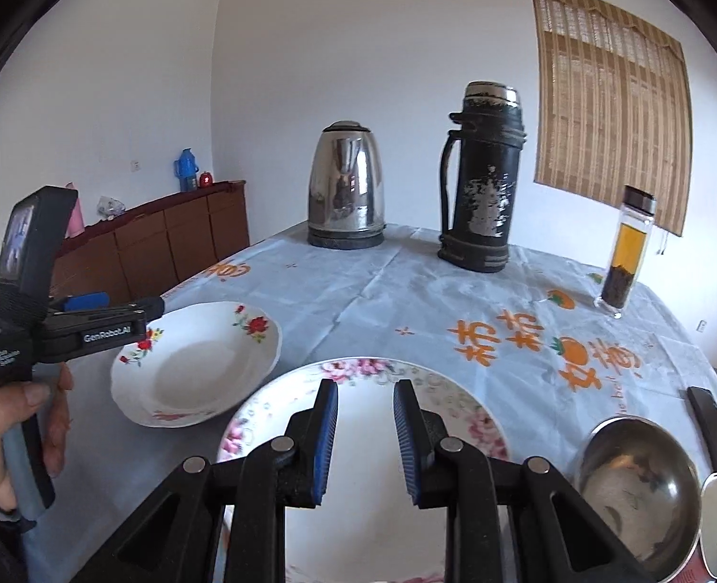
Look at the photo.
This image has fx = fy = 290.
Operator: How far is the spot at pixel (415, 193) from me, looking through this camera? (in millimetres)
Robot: About 1727 mm
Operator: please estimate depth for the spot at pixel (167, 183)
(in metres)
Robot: About 1.942 m
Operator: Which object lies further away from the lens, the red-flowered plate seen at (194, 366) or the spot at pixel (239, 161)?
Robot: The spot at pixel (239, 161)
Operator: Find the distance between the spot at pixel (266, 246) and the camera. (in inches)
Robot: About 22.4 in
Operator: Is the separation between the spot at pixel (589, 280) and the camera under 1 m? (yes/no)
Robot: Yes
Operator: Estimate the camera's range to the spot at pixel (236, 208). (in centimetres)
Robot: About 222.1 cm
